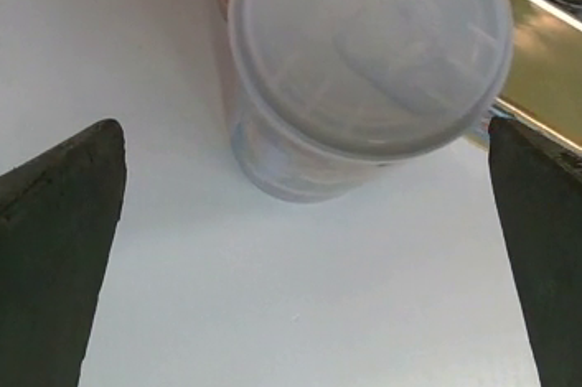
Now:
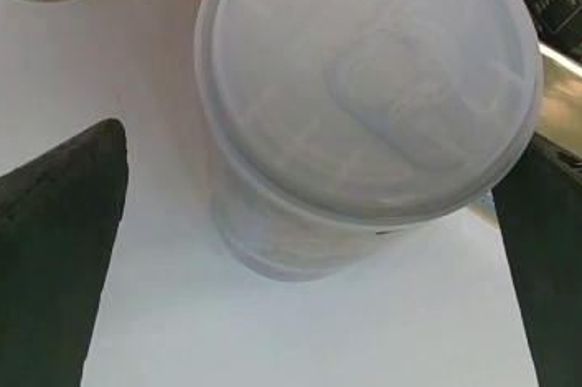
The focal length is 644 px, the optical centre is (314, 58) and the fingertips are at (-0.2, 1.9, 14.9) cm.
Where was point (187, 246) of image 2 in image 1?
[208, 173]
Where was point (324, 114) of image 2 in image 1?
[337, 73]
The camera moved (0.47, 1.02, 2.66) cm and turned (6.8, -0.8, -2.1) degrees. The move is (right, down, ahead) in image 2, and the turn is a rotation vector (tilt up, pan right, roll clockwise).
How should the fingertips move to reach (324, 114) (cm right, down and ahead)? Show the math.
Match in image 1: (337, 73)
Lens distortion: small
Without the rotation = (337, 73) rotated by (-6.8, 0.8, 2.1) degrees = (344, 151)
Parallax in y = 151 - 114 = 37 px
Pixels from centre = 151 - 58 = 93 px
Depth = (focal length × move down - pixels from centre × move ahead) / parallax = (644 × 1.02 - 93 × 2.66) / 37 = (656.88 - 247.38) / 37 = 409.5 / 37 = 11.1 cm
Right of the camera = (x - centre x) × depth / focal length = (324 - 314) × 11.1 / 644 = 0.2 cm
Down from the camera = (y - centre y) × depth / focal length = (114 - 58) × 11.1 / 644 = 1.0 cm
Offset = (right, down, depth) - fingertips = (0.2, 1.0, 11.1) - (-0.2, 1.9, 14.9) = (0.4, -0.9, -3.8) cm
If I closed now, would that point be between the fingertips? no
